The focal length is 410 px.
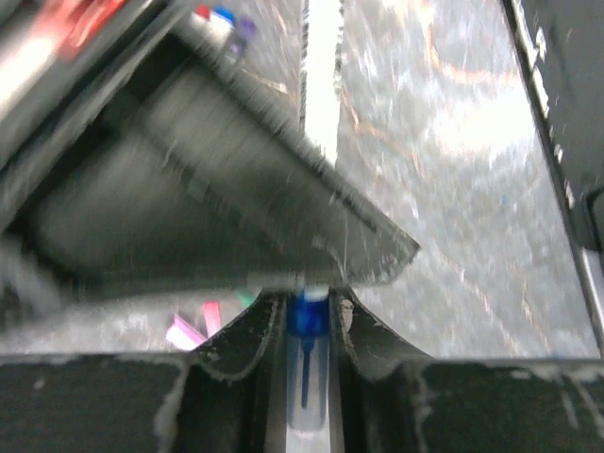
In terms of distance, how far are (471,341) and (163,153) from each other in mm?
308

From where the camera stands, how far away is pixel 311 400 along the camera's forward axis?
0.396 feet

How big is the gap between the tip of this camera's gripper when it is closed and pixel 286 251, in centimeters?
3.8

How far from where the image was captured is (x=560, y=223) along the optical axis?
11.49 inches

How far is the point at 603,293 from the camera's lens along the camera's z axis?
300 mm

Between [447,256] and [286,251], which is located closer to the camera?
[286,251]

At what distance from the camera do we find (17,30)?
0.078 m

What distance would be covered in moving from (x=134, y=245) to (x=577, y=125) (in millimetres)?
293

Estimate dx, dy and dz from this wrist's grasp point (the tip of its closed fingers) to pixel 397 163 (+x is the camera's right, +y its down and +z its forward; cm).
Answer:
(6.8, -6.5, 14.8)

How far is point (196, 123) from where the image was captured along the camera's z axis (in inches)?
4.06

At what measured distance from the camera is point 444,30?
0.267 m

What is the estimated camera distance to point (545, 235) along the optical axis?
29.6 cm

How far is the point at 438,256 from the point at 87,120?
27.5cm

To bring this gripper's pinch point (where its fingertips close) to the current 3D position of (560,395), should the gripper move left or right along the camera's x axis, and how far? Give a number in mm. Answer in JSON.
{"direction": "right", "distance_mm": 19}

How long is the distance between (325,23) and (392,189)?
19.9 cm

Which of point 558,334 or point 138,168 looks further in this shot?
point 558,334

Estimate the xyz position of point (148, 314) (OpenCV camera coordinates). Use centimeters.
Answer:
(-13.8, 7.9, 36.9)

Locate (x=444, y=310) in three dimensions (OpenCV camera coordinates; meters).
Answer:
(0.115, 0.067, 0.326)

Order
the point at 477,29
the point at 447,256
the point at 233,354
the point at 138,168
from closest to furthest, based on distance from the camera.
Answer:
the point at 233,354
the point at 138,168
the point at 477,29
the point at 447,256

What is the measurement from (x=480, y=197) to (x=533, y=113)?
0.066 m

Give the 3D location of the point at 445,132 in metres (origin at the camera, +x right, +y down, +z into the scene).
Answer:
(0.102, -0.066, 0.285)

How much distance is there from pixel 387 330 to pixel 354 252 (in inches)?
1.29

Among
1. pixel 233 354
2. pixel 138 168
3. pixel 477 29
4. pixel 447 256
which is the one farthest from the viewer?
pixel 447 256

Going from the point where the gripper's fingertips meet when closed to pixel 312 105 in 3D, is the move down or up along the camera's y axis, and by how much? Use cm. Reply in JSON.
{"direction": "up", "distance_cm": 5.3}

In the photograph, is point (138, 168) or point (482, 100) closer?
point (138, 168)

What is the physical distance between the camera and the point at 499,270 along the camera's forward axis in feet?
1.014

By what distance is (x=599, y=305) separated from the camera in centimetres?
30.4
